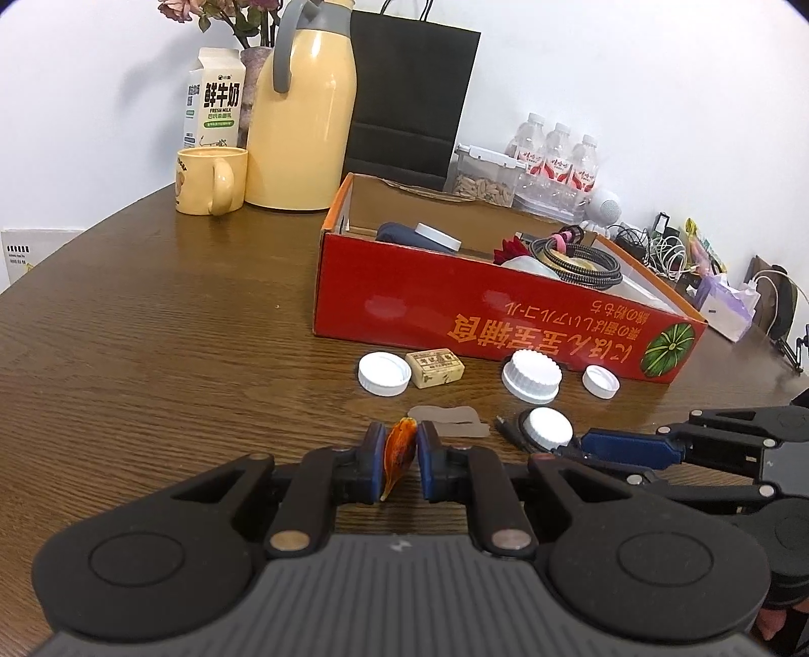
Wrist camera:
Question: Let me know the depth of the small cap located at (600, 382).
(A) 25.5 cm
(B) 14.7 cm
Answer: (A) 25.5 cm

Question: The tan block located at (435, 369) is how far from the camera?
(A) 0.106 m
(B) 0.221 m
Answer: (B) 0.221 m

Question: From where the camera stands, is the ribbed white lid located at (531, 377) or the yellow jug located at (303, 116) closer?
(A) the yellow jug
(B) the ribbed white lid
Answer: (B) the ribbed white lid

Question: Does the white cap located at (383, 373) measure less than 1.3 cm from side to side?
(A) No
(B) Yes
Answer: (A) No

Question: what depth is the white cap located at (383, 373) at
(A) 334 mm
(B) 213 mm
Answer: (B) 213 mm

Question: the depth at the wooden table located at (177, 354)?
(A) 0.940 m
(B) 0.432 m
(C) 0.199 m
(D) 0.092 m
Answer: (C) 0.199 m

